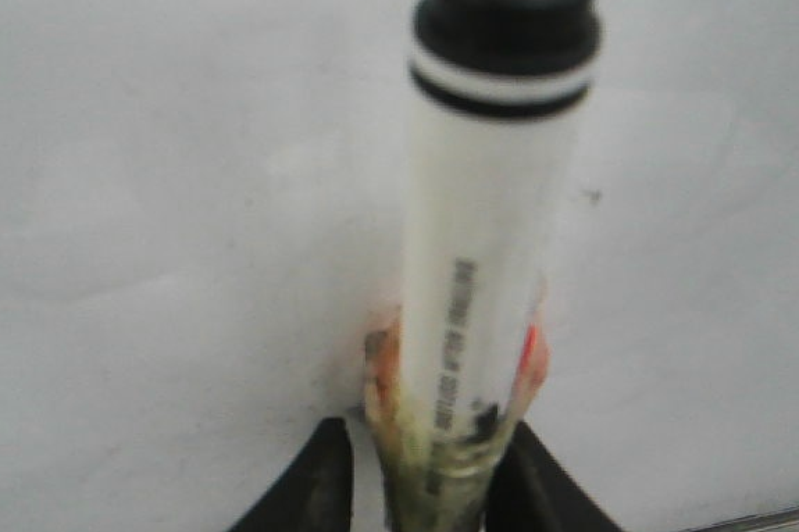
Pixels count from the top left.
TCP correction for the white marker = 6 mm right; 70 mm up
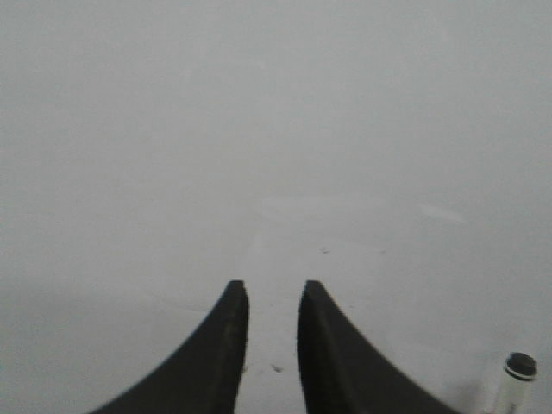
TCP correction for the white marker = 136 mm right; 123 mm down
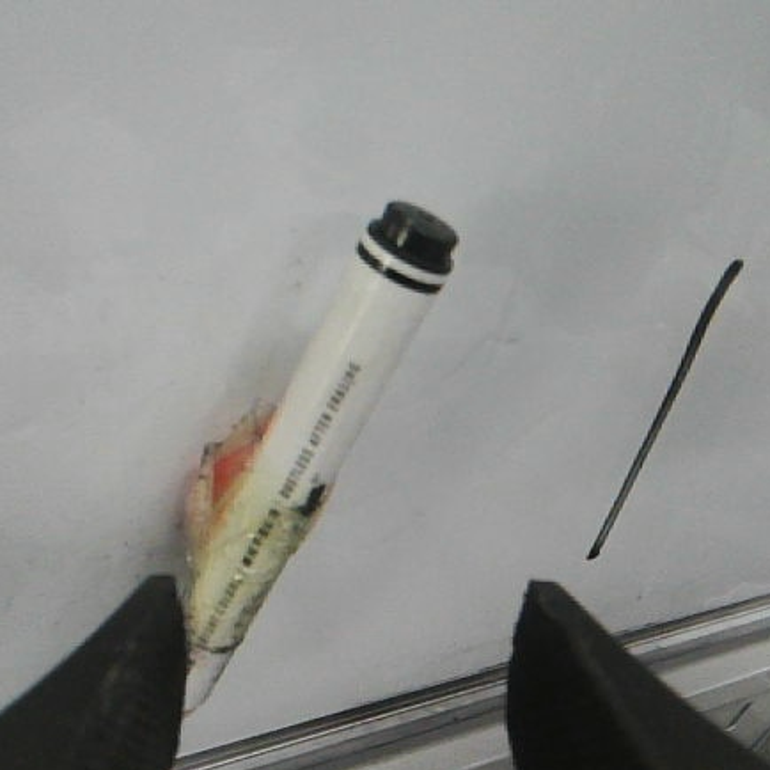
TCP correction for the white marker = 15 mm left; 2 mm up
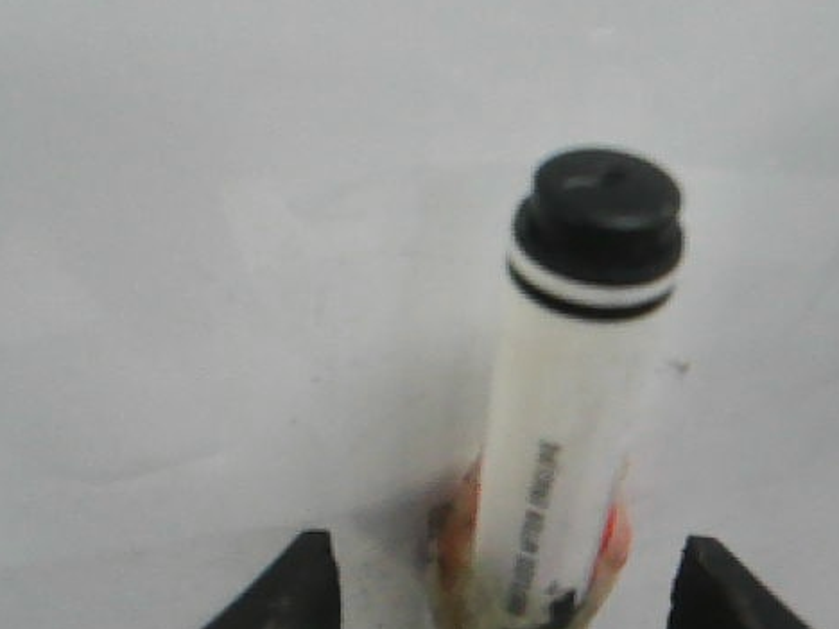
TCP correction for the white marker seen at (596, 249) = 7 mm right; 53 mm up
